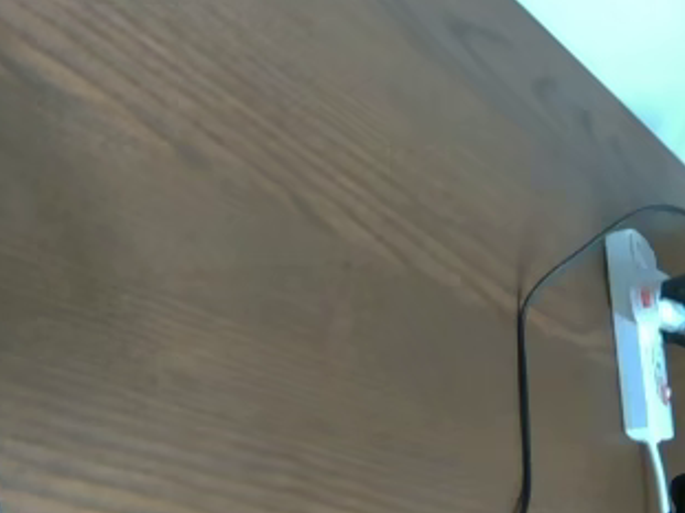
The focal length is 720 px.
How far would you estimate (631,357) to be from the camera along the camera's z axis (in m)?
0.678

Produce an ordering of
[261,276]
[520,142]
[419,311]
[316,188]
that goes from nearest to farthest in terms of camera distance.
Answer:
[261,276] < [316,188] < [419,311] < [520,142]

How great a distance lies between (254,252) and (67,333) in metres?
0.119

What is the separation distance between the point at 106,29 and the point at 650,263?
575mm

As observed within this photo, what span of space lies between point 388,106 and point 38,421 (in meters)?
0.331

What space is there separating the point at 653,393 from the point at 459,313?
0.865 feet

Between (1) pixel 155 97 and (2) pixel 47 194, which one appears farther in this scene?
(1) pixel 155 97

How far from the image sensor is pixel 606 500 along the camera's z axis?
0.606 metres

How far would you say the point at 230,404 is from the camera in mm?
357

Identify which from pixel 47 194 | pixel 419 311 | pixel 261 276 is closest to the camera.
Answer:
pixel 47 194

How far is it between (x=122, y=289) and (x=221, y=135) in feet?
0.369

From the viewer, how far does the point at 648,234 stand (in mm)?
831

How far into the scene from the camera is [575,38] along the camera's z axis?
2.585ft

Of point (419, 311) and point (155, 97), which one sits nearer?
point (155, 97)

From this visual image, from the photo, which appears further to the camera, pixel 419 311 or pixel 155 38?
pixel 419 311

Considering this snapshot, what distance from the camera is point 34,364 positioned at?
0.291 meters

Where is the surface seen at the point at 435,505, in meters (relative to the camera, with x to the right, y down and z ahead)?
(0.058, 0.156, 0.448)

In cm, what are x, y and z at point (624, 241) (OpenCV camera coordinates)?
(28.1, -1.5, 72.0)

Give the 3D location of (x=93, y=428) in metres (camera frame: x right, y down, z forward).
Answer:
(-0.107, 0.074, 0.303)

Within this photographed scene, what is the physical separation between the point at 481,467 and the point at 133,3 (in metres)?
0.367

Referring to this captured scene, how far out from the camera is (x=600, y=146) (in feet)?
2.607

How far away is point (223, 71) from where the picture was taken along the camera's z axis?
412mm

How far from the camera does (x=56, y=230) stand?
1.028 feet
